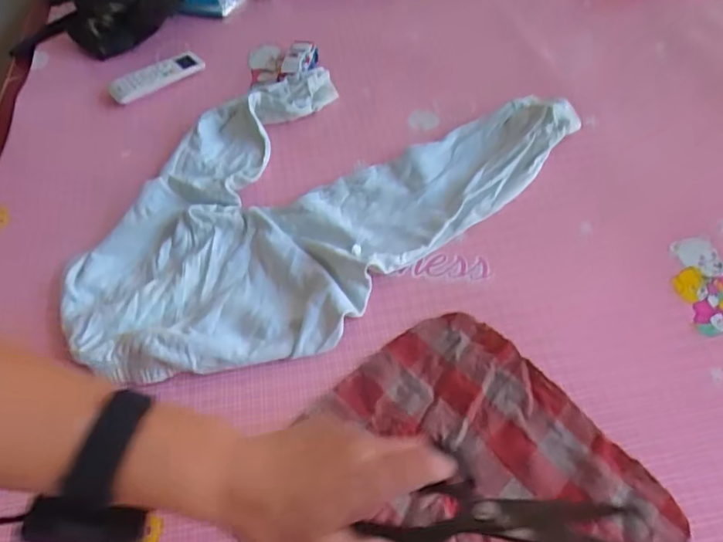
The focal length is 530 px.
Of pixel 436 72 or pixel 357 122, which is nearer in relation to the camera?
pixel 357 122

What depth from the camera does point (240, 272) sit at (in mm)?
554

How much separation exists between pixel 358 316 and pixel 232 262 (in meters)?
0.149

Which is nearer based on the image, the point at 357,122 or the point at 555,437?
the point at 555,437

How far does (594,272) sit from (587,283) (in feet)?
0.052

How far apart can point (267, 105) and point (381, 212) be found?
0.217 m

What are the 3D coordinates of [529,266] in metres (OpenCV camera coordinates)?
(0.171, -0.004, 0.541)

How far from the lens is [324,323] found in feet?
1.618

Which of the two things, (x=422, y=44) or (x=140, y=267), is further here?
(x=422, y=44)

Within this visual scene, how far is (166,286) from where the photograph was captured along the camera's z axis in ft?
1.767

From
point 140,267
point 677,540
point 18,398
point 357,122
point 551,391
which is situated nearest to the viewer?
point 18,398

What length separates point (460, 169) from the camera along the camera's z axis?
0.612 metres

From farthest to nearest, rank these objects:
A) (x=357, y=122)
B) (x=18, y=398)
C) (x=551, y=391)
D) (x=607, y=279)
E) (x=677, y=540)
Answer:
(x=357, y=122)
(x=607, y=279)
(x=551, y=391)
(x=677, y=540)
(x=18, y=398)

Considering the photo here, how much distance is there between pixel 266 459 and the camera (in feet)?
0.993

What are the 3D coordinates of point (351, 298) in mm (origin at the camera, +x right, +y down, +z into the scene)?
(-10, 27, 527)

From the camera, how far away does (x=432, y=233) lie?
0.559 metres

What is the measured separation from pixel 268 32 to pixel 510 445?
0.732m

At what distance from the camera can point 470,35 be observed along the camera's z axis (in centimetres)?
91.4

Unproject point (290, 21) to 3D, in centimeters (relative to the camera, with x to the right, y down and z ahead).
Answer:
(-11.4, -39.9, 84.6)

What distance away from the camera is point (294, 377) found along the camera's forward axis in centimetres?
48.5

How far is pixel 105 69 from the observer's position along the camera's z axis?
2.531 ft

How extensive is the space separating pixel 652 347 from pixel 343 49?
26.70 inches

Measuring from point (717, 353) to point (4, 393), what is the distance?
534 mm
